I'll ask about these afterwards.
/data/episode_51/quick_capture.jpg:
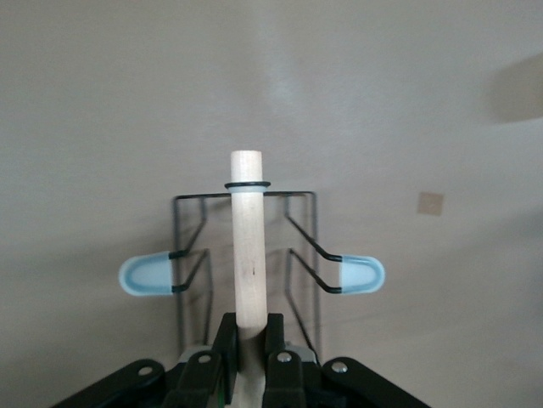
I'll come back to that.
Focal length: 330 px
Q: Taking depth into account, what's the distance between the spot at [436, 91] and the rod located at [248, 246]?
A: 0.309 metres
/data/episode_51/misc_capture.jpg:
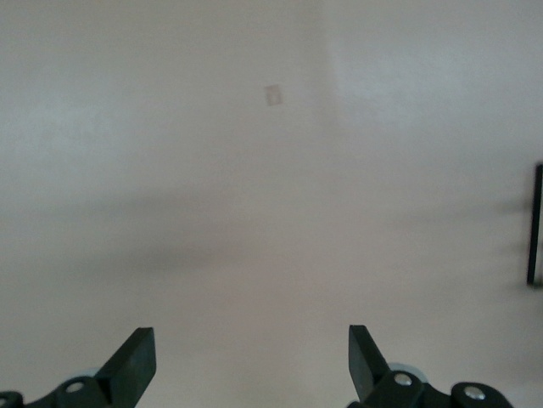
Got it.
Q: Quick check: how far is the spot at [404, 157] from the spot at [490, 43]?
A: 0.212 metres
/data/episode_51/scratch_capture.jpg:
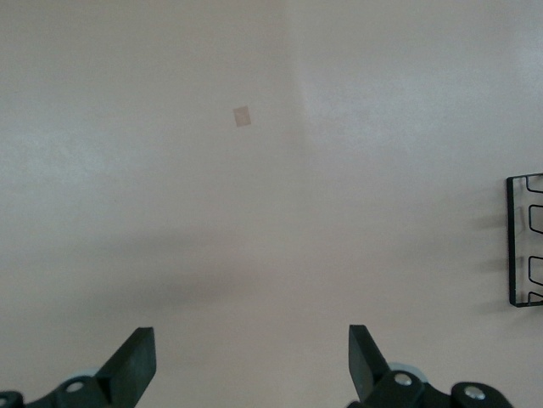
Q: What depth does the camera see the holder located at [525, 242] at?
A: 0.561 metres
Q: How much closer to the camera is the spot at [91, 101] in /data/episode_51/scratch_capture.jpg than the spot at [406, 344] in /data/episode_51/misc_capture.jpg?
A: 0.088 metres
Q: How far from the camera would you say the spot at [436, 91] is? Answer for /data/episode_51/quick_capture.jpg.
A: 0.347 metres
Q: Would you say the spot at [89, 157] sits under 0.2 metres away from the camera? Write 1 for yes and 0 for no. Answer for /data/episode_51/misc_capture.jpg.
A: 0
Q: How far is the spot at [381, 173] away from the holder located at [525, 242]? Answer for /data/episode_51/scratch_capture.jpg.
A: 0.280 metres
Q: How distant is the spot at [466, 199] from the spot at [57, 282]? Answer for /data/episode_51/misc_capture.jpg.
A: 0.728 metres
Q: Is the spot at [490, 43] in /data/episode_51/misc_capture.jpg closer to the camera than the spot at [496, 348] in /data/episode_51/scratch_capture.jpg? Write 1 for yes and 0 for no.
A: 1
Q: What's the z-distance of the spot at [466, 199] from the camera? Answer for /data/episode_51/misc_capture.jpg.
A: 0.560 metres
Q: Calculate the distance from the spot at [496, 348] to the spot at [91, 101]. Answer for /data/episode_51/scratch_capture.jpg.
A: 0.814 metres
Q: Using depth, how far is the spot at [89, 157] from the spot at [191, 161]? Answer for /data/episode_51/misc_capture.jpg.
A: 0.166 metres
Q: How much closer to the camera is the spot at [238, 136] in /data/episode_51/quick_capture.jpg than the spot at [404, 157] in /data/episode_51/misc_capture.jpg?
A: 0.225 metres
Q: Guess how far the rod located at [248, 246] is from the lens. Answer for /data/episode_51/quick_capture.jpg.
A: 0.140 metres
